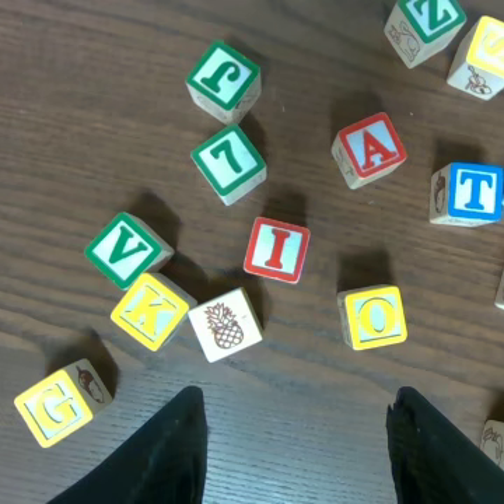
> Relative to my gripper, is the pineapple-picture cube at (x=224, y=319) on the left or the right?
Confirmed: left.
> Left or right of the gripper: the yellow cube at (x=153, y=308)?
Left, judging by the image.
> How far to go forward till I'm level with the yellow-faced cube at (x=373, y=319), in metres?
0.129 metres or so.
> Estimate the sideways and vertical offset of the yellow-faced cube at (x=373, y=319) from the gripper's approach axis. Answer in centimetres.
Aligning the claw with the yellow-faced cube at (x=373, y=319) in the gripper's own frame takes 4.2 centimetres to the right and 6.5 centimetres down.
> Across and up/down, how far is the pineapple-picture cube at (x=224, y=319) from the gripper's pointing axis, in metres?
The gripper should go 0.035 metres to the left and 0.063 metres down.
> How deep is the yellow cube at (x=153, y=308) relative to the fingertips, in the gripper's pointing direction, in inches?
Around 5.0 inches forward.
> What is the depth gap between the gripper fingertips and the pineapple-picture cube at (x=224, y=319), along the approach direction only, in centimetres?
That'd be 12.5 centimetres.
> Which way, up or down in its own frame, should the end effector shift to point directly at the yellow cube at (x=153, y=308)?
To aim directly at the yellow cube at (x=153, y=308), the end effector must shift, in its own frame, down.
